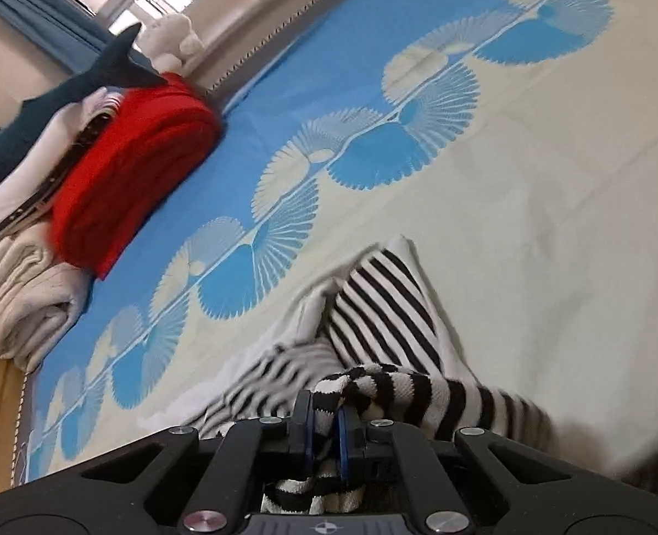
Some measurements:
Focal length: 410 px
Q1. Can you tell if the spot at (560,179) is more than 80 cm away from the camera?
(a) Yes
(b) No
A1. b

Q2. Could you estimate how far the spot at (356,461) is from the camera?
(a) 5 cm
(b) 9 cm
A2. b

Q3. distance from camera to the spot at (149,446)?
(a) 14 cm
(b) 25 cm
(c) 8 cm
(d) 45 cm
A3. c

Q4. Is the spot at (466,21) located more distant from the camera compared to the spot at (37,465)?
(a) No
(b) Yes
A4. a

Q5. Looking at this photo, what's the depth of the spot at (273,104)?
(a) 169 cm
(b) 92 cm
A5. b

Q6. How far is the spot at (356,461) away from the spot at (37,465)?
(a) 436 cm
(b) 66 cm
(c) 124 cm
(d) 233 cm
A6. c

